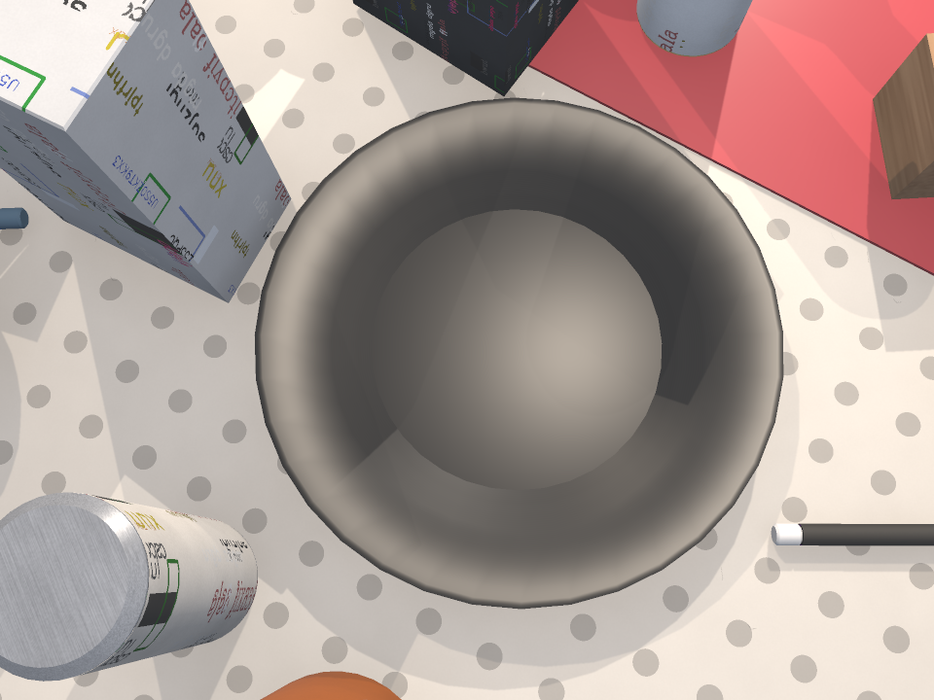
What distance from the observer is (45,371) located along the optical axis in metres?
0.401

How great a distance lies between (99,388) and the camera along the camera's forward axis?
0.399m

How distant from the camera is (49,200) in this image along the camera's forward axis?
383 millimetres

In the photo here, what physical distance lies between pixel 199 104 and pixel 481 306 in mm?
154

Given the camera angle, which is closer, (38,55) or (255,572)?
(38,55)

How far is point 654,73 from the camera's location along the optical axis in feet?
1.416

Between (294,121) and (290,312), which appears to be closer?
(290,312)

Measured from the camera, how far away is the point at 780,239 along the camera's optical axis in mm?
410

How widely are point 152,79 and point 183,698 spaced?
25.1 cm

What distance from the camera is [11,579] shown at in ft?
0.810

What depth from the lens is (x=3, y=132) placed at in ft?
0.960

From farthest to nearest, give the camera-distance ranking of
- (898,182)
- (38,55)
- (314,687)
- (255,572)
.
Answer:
1. (898,182)
2. (255,572)
3. (314,687)
4. (38,55)

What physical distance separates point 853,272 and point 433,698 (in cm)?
27.2

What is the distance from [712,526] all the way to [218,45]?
0.336 meters

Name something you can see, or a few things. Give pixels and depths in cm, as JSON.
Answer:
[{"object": "can", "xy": [114, 583], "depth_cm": 24.6}]

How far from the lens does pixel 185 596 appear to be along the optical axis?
28.2 centimetres

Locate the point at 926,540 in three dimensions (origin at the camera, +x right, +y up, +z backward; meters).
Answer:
(0.195, -0.081, -0.366)

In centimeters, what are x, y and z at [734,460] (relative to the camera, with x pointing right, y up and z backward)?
(11.3, -4.7, -36.6)
